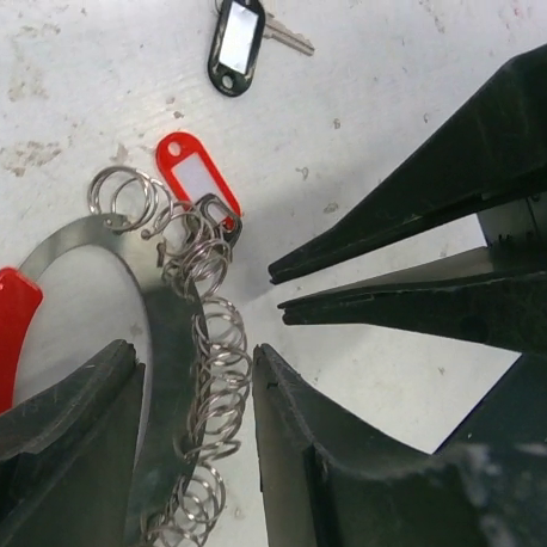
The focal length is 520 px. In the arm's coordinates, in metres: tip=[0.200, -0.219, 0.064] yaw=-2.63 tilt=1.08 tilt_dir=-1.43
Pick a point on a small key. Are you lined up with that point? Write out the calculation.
Small key: pixel (275, 32)
Spot straight below the gripper: (116, 347)
Error right in the image: about 0.075 m
Error up in the image: about 0.148 m
Image right, in the arm's axes = (cos(yaw), sin(yaw)) = (cos(-2.63), sin(-2.63)) = (-0.872, -0.490)
Image up, in the arm's axes = (-sin(yaw), cos(yaw)) = (0.490, -0.872)
Move = error right * image right + error up * image up = 0.075 * (-0.872, -0.490) + 0.148 * (0.490, -0.872) = (0.007, -0.166) m
New position = tip + move = (0.200, -0.219) + (0.007, -0.166) = (0.207, -0.385) m
Distance to move = sqrt(0.007^2 + (-0.166)^2) = 0.166 m
Lined up (within 0.02 m)? 0.166 >= 0.02, so no
